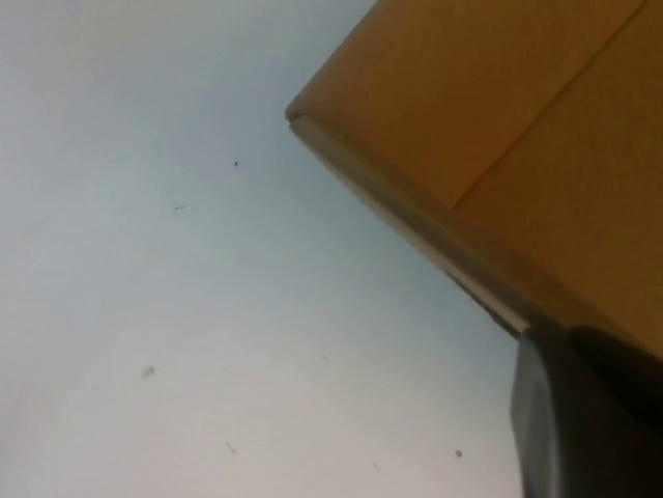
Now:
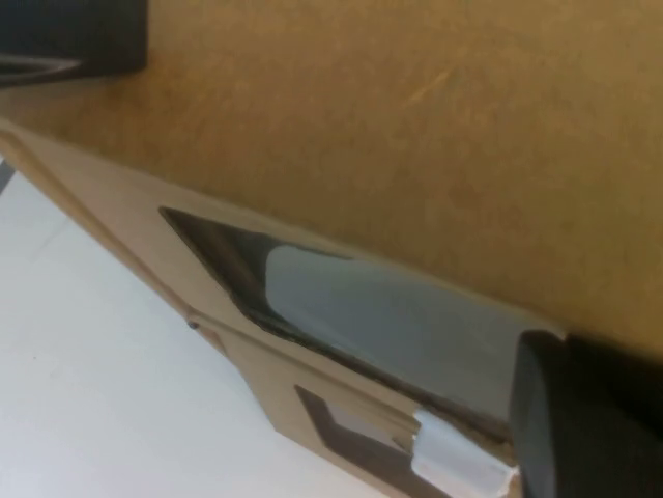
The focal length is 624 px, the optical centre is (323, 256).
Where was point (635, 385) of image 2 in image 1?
on the gripper
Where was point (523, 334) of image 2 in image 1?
on the gripper
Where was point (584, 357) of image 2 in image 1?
on the gripper
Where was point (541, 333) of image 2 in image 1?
on the gripper
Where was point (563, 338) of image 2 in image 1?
on the gripper
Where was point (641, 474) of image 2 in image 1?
on the gripper
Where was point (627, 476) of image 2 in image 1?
on the gripper
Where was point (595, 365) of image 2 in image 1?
on the gripper
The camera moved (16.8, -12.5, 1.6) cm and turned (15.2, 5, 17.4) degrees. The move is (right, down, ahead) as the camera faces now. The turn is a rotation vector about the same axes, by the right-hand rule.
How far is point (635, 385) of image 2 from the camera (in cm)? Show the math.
Same point in image 1: it moves with the camera, so can't triangulate
Estimated depth ~ 9.3 cm
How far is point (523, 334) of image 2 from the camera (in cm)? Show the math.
Same point in image 1: it moves with the camera, so can't triangulate
Estimated depth ~ 11.4 cm
